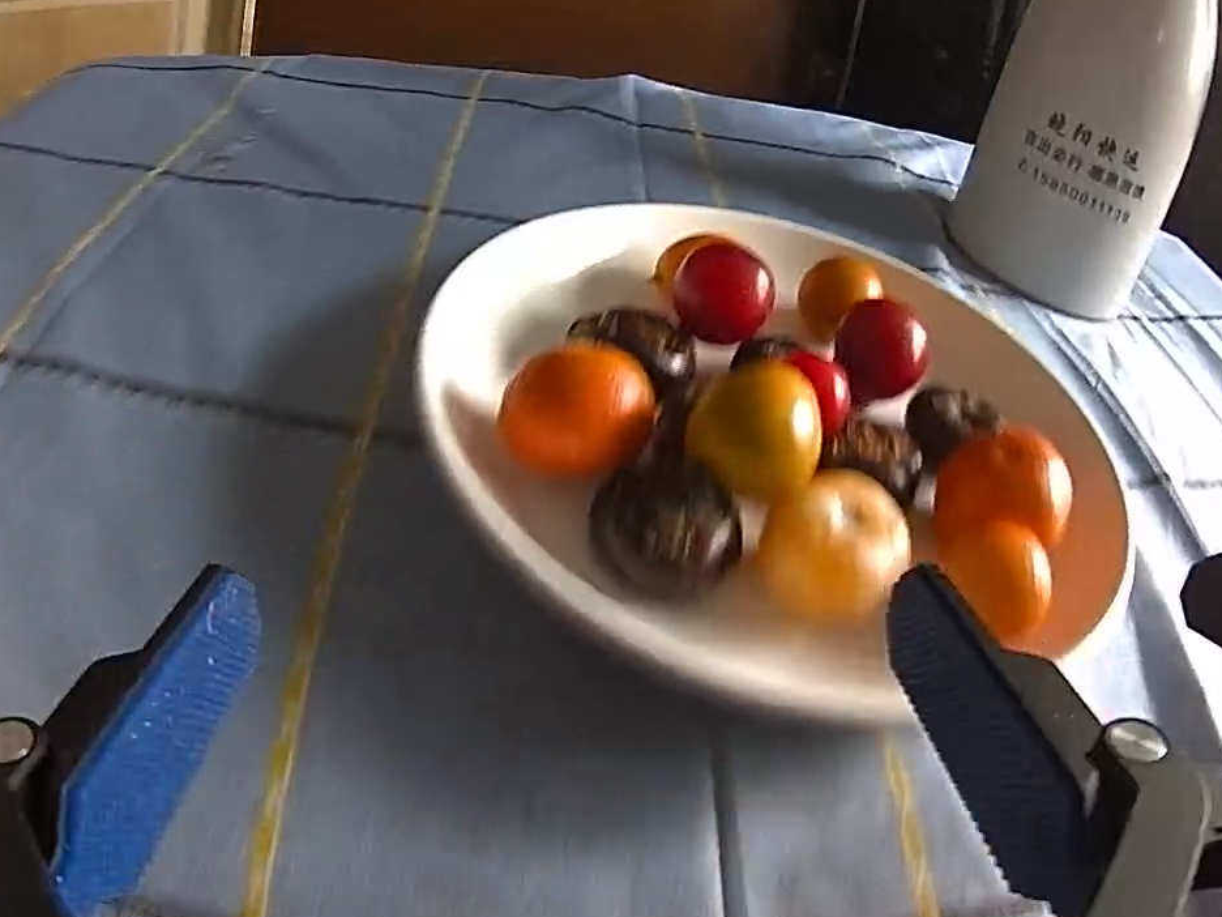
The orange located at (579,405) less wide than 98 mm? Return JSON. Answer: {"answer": true}
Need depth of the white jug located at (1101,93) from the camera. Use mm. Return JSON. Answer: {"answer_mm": 367}
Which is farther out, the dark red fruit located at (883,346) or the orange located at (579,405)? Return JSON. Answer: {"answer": "dark red fruit"}
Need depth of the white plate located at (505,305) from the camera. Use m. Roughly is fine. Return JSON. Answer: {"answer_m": 0.29}
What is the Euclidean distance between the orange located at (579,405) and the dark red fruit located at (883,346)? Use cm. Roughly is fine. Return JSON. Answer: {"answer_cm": 14}
